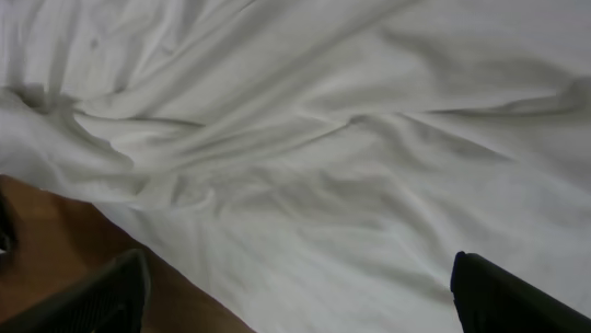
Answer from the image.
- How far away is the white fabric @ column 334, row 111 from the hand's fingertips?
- Roughly 0.136 meters.
